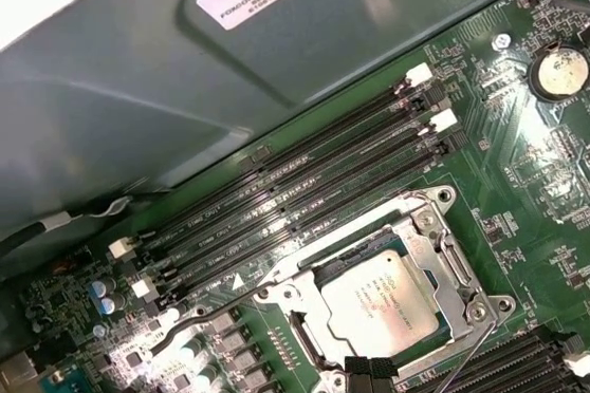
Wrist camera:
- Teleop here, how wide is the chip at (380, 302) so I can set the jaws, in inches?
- 1.7 in
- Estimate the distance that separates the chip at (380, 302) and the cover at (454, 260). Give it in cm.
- 3.7 cm
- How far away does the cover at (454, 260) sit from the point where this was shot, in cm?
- 18.0 cm
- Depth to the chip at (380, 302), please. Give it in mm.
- 183 mm
